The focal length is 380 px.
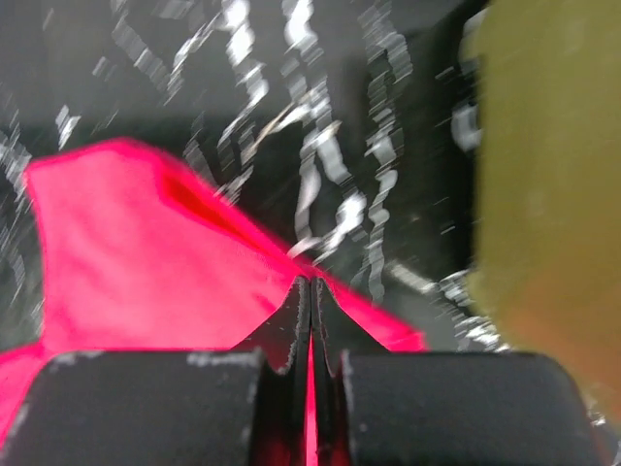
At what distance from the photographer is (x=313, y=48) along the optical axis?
0.687ft

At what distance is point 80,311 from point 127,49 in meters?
0.14

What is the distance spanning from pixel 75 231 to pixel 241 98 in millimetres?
115

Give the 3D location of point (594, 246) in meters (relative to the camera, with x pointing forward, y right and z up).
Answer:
(0.136, 0.101, -0.003)

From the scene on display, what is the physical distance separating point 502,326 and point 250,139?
6.97 inches

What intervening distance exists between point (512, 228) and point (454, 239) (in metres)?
0.06

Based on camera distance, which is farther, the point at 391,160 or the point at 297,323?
the point at 391,160

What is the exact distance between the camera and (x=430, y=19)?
0.22 m

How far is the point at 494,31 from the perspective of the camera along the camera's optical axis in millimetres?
195

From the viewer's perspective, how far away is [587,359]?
14.6 cm

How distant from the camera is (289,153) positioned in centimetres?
21.6

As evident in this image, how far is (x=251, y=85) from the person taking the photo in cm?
20.7

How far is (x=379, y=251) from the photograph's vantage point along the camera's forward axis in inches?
9.19

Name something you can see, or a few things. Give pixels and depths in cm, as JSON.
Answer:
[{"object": "magenta shirt", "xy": [146, 262], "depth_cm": 20.9}]

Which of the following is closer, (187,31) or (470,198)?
(187,31)

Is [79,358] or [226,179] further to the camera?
[226,179]

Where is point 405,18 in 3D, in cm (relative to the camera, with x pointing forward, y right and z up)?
(21.5, 5.2, 12.4)

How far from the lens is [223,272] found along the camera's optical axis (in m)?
0.22
